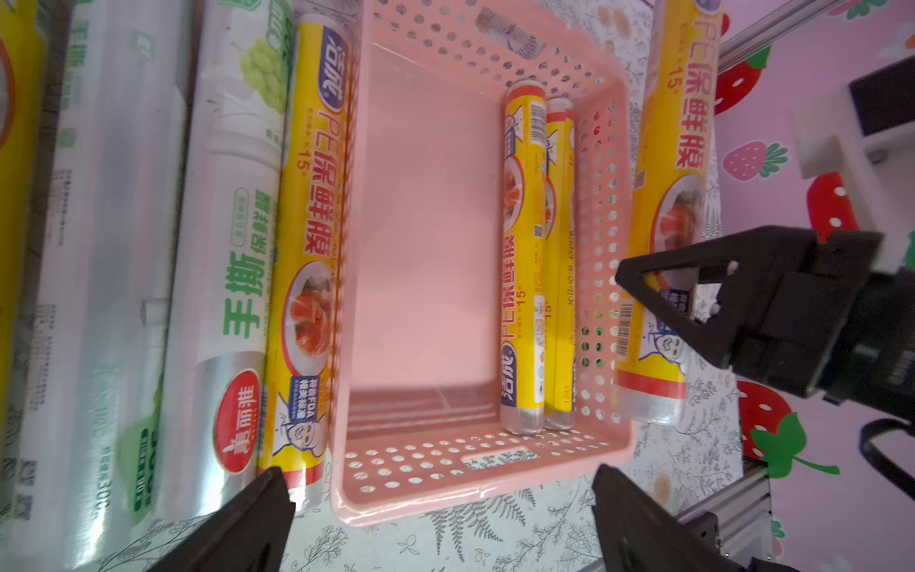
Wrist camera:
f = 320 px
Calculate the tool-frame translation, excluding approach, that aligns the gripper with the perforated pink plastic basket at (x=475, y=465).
1.9 centimetres right and 10.6 centimetres down
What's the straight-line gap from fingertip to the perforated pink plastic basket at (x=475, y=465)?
around 13.5 centimetres
